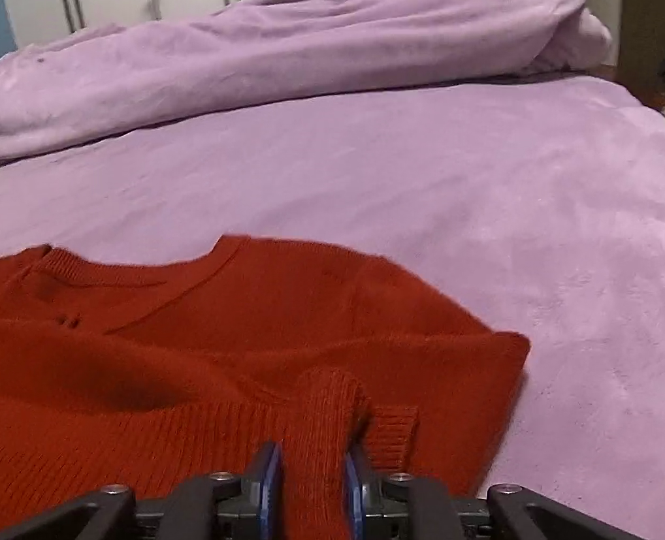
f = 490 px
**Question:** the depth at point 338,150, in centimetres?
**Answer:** around 44.5 cm

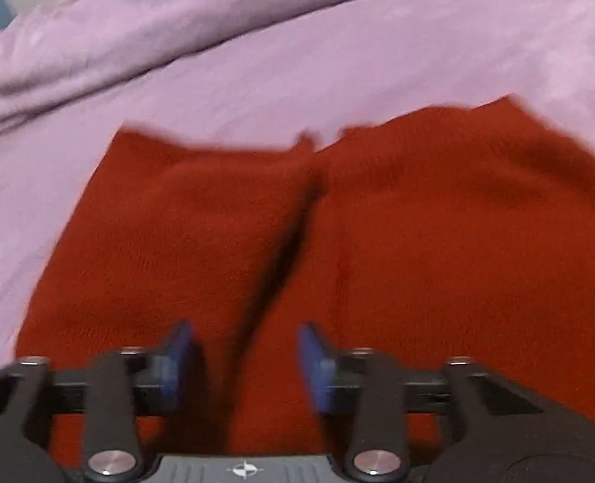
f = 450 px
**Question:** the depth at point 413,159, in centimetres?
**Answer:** around 22.4 cm

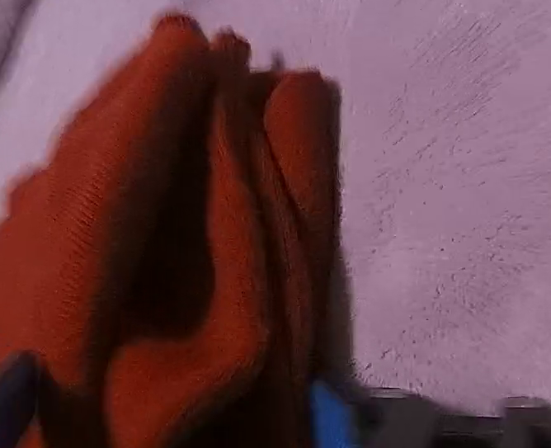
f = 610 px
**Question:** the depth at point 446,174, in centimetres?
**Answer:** around 12.6 cm

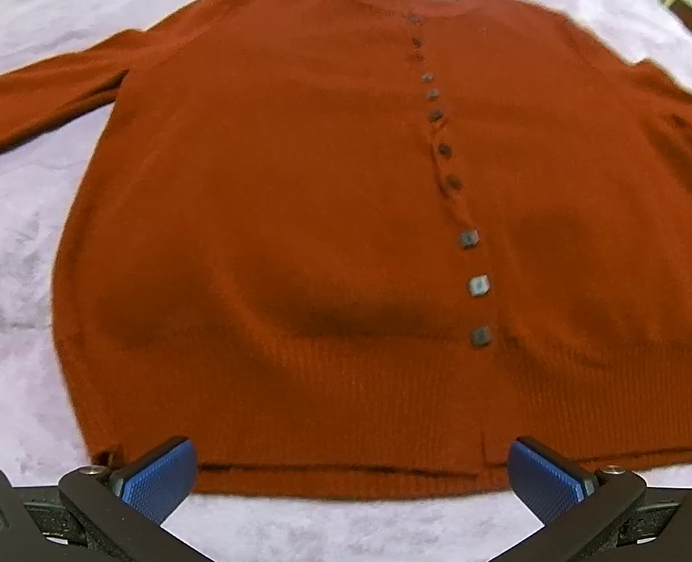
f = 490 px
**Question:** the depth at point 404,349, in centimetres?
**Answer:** around 23.8 cm

